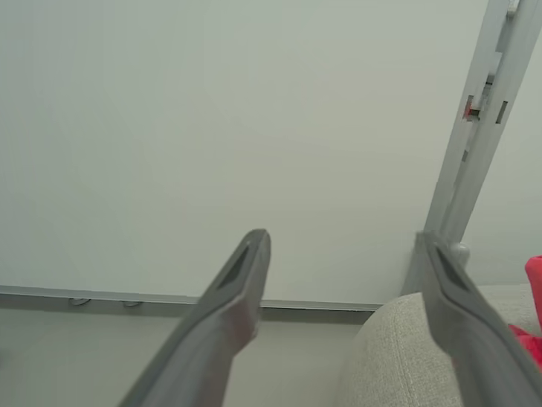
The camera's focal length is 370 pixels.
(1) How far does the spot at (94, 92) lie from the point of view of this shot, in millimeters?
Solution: 551
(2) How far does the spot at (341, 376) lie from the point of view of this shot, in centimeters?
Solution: 40.2
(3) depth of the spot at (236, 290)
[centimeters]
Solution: 8.8
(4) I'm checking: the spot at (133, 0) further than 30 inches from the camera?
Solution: no
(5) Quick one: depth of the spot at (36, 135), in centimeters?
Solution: 59.0
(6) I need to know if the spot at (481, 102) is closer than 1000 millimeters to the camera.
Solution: yes
